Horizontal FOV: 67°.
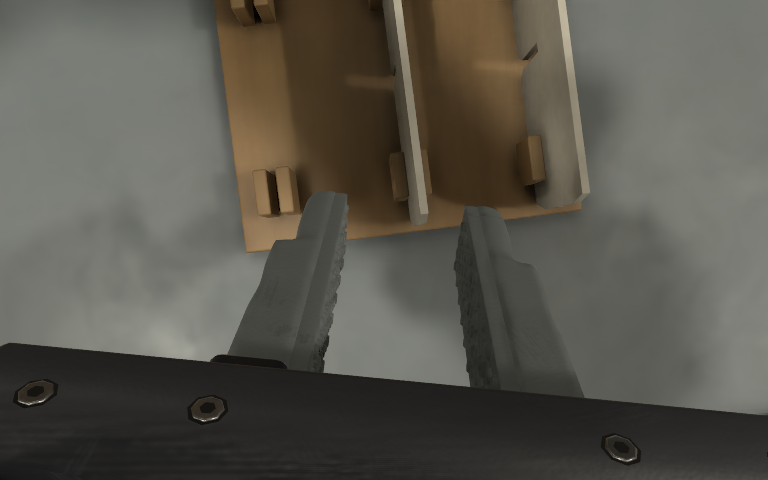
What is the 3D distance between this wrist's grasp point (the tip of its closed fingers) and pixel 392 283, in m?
0.12

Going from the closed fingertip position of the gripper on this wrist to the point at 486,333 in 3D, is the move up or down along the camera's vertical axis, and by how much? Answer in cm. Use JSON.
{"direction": "down", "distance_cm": 2.1}

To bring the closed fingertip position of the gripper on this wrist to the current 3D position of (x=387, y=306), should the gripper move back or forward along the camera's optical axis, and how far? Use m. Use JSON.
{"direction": "forward", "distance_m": 0.115}

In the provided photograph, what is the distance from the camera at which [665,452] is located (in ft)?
0.23

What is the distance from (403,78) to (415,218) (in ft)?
0.19

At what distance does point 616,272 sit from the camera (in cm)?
28.0

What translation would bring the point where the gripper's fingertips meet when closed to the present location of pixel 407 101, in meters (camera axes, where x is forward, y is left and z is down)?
(0.047, -0.003, -0.048)

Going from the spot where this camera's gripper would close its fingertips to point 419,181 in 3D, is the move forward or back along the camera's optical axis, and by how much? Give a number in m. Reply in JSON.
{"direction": "forward", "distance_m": 0.047}

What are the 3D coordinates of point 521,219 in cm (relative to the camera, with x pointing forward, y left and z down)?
(28.0, -6.7, -1.0)

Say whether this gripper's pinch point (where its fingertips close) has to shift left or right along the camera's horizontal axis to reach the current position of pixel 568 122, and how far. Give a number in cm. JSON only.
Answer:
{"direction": "right", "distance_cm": 6.4}

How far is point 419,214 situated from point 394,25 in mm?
73

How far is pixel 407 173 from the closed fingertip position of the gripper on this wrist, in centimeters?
9.0

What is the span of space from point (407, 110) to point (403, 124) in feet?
0.09

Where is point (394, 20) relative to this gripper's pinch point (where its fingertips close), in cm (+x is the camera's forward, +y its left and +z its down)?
(5.2, 0.1, -7.9)

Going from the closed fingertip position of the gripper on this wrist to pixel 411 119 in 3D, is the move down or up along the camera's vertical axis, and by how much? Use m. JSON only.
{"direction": "up", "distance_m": 0.041}

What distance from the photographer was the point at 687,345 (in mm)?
281

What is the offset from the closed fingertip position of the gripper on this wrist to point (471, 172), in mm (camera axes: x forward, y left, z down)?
(107, -36, -29)

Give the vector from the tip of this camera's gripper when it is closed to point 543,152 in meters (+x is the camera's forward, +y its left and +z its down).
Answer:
(0.087, -0.064, -0.035)

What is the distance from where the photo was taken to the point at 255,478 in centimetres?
6.2

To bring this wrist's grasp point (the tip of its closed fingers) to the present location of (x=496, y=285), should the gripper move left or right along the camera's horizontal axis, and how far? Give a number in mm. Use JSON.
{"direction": "right", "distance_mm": 19}
